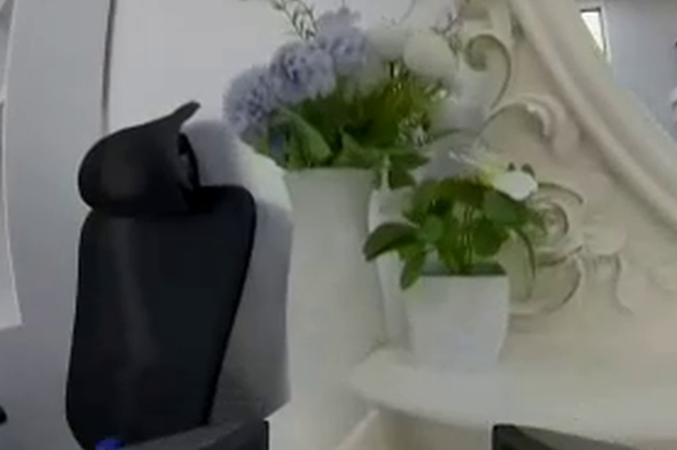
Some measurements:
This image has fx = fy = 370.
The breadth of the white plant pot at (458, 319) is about 2.4 in.
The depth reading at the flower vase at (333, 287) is 11.4 in.
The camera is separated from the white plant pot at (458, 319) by 9.0 in.
